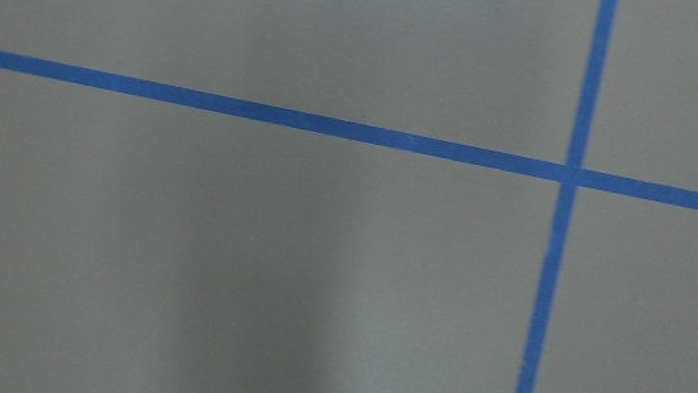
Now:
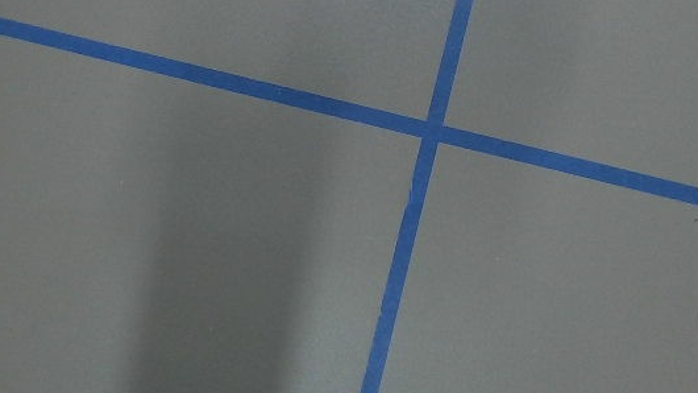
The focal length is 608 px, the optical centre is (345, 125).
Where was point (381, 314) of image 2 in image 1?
[523, 363]
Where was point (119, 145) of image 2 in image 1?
[249, 197]
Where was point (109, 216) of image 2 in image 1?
[242, 270]
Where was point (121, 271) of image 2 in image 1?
[257, 326]
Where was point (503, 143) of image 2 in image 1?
[643, 185]
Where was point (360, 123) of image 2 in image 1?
[495, 168]
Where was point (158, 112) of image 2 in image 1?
[288, 162]
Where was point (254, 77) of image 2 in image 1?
[385, 123]
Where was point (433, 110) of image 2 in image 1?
[571, 152]
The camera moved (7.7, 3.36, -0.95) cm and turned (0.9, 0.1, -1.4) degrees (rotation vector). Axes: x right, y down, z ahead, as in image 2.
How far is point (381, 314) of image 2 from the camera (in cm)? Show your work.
Match in image 1: (523, 363)
Lens distortion: small
With the camera's turn undone = (523, 363) rotated by (-0.9, -0.1, 1.4) degrees = (517, 378)
Disparity in x = 517 - 381 = 136 px
Pixels from centre = 517 - 345 = 172 px
Depth = (focal length × move right - pixels from centre × move ahead) / disparity = (608 × 7.7 - 172 × (-0.95)) / 136 = (4681.6 - (-163.4)) / 136 = 4845 / 136 = 35.6 cm
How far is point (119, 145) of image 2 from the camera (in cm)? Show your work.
Match in image 1: (249, 197)
Lens distortion: small
With the camera's turn undone = (249, 197) rotated by (-0.9, -0.1, 1.4) degrees = (246, 204)
Disparity in x = 246 - 119 = 127 px
Pixels from centre = 246 - 345 = -99 px
Depth = (focal length × move right - pixels from centre × move ahead) / disparity = (608 × 7.7 - (-99) × (-0.95)) / 127 = (4681.6 - 94.05) / 127 = 4587.55 / 127 = 36.1 cm
